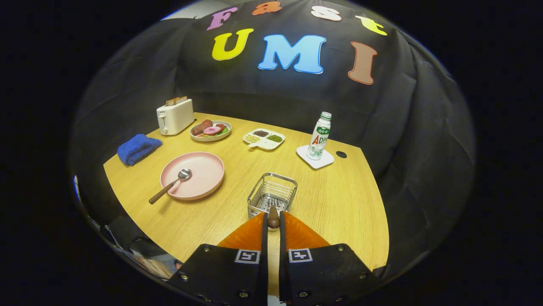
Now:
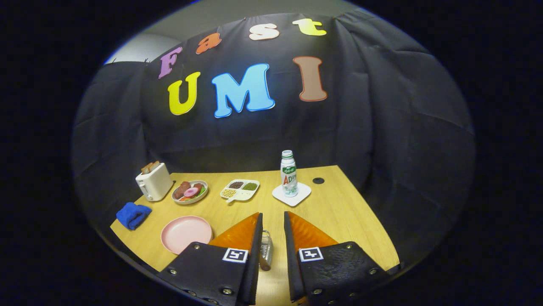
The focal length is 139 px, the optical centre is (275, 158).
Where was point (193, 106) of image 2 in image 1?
[237, 55]
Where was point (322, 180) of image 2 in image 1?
[345, 155]
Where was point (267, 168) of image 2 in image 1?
[295, 126]
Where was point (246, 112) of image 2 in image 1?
[292, 71]
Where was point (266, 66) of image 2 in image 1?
[323, 39]
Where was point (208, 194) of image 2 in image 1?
[230, 135]
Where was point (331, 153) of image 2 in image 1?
[359, 135]
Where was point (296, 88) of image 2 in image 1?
[346, 66]
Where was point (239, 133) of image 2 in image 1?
[279, 88]
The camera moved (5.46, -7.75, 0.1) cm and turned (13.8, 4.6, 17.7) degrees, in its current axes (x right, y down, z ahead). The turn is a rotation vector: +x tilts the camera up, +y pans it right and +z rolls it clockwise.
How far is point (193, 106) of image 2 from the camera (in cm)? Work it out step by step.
Same point in image 1: (237, 55)
Lens distortion: too large to triangulate
Estimated depth: about 66.7 cm
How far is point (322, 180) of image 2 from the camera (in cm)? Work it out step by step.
Same point in image 1: (345, 155)
Lens distortion: too large to triangulate
Estimated depth: about 61.0 cm
